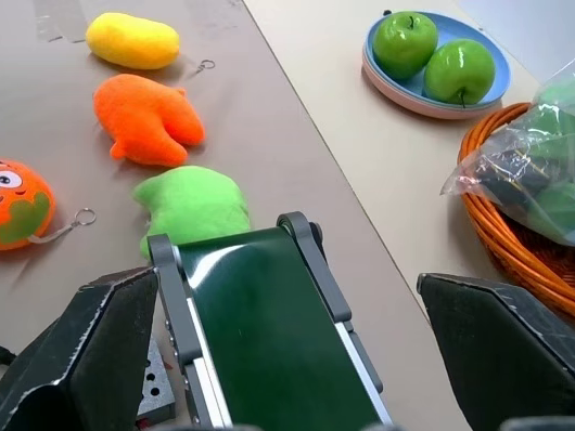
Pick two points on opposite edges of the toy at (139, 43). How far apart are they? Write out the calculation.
Physical size ≈ 10.1 cm
Edges: (86, 30), (178, 54)
Size in the image = √((178 - 86)² + (54 - 30)²) = 95 px
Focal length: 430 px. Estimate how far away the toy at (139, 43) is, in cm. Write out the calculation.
Depth = focal length × physical size / size in the image = 430 × 10.1 / 95 = 45.7 cm
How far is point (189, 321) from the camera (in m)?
0.254
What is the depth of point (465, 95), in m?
0.472
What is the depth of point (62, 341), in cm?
6.3
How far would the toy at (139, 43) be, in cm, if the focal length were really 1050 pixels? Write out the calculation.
Depth = focal length × physical size / size in the image = 1050 × 10.1 / 95 = 111.6 cm
